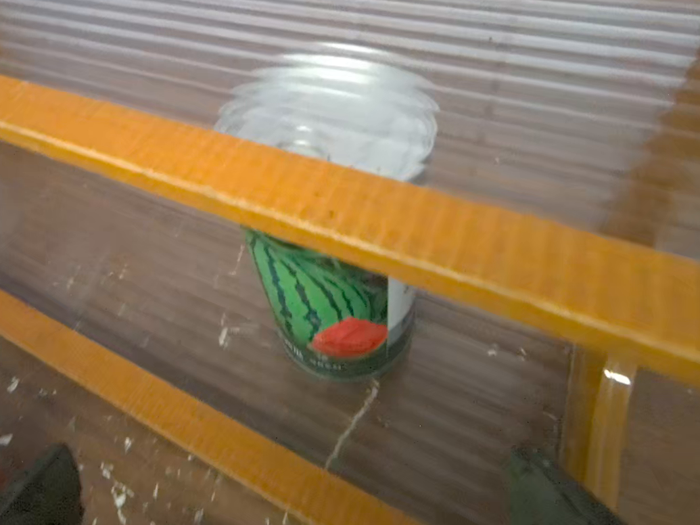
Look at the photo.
Prompt: What is the up/down distance the TCP must travel in the tool frame to align with the watermelon-print can seen at (335,105)? [centimetres]
Response: 5.4 up

Prompt: How far forward, along the gripper's axis, is the watermelon-print can seen at (335,105) from the tips of the jaws? [centimetres] Leave out the unit.
Response: 7.4

Prompt: How far sideways must you move the gripper to be aligned with the watermelon-print can seen at (335,105)? [centimetres]
Response: 1.3 right

